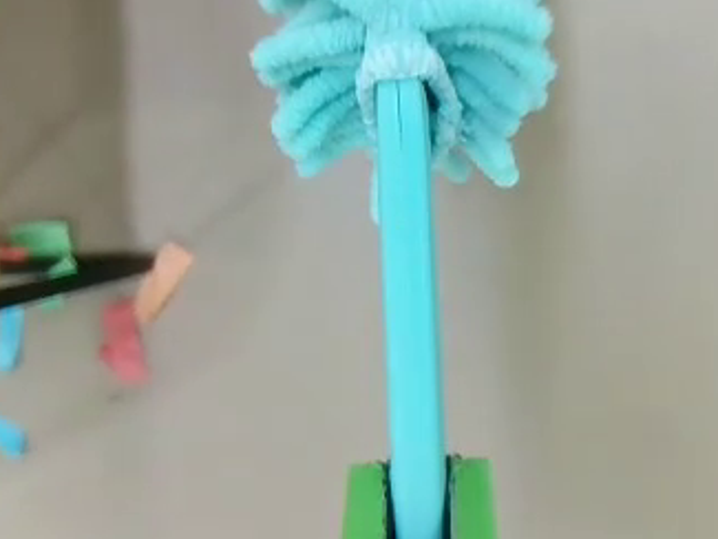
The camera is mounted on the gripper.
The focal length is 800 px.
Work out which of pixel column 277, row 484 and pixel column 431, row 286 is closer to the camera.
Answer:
pixel column 431, row 286
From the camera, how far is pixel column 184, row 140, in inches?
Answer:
18.1 in
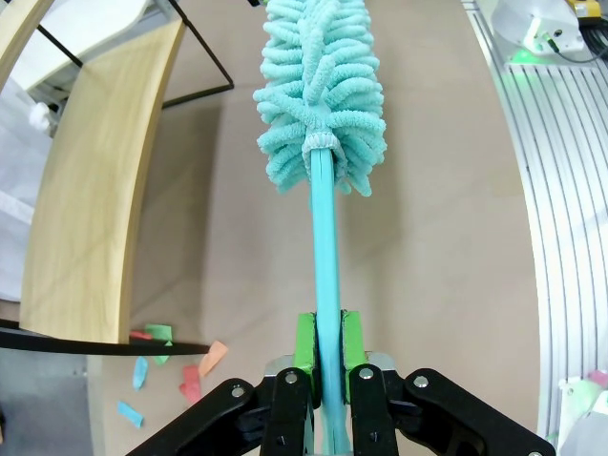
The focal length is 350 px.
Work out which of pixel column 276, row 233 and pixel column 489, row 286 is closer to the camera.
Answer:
pixel column 489, row 286
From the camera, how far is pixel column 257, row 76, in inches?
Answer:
20.4 in
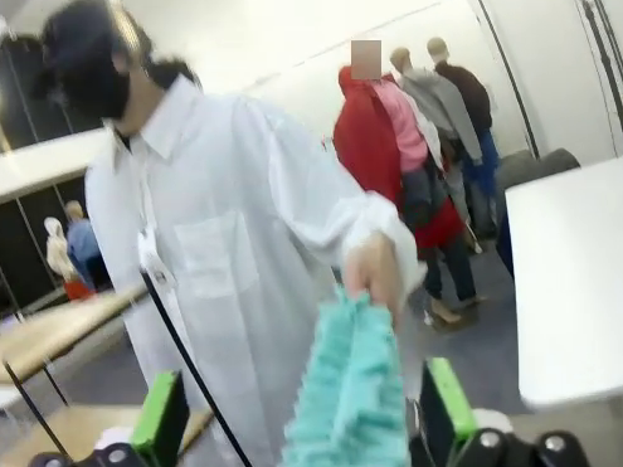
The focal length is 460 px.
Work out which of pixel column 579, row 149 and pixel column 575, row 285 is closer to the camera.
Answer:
pixel column 575, row 285
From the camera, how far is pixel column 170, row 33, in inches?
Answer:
229.3 in
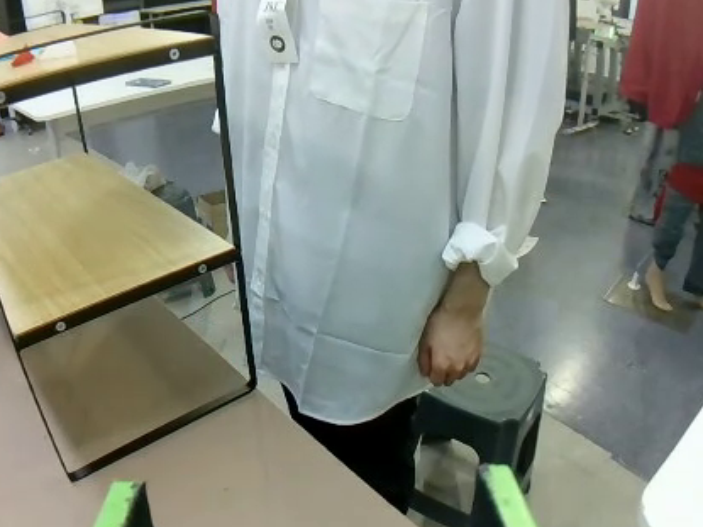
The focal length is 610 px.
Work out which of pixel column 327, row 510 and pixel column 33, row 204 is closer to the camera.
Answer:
pixel column 327, row 510
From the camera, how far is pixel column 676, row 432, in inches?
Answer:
66.7 in
